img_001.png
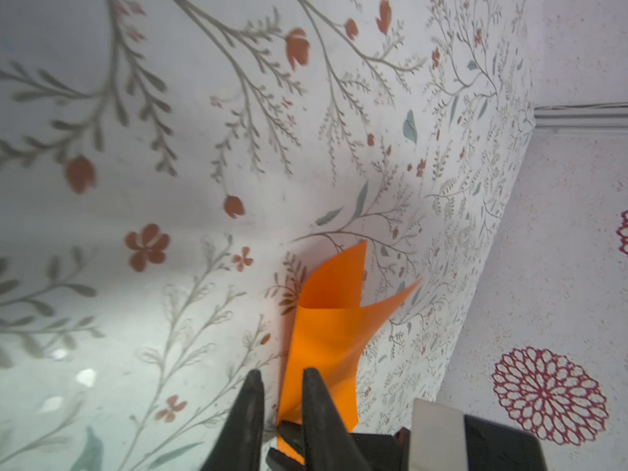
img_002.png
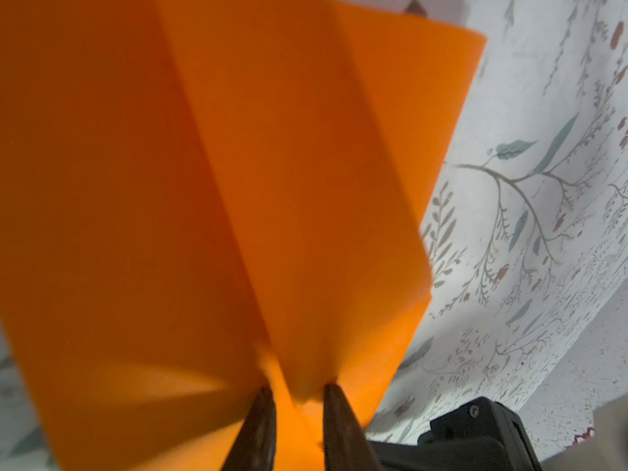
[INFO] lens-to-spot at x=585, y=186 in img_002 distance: 17.6 centimetres
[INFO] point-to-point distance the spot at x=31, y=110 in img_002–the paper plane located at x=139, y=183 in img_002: 1.6 centimetres
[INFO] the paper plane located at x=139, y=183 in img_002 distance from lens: 4.8 centimetres
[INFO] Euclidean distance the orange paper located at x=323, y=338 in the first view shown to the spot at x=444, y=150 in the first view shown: 22.3 centimetres
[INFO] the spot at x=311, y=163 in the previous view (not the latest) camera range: 14.8 centimetres
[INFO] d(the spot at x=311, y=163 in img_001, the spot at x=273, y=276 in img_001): 6.3 centimetres
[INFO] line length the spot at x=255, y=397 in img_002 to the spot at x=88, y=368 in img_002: 4.5 centimetres
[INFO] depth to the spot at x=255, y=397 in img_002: 8.6 centimetres
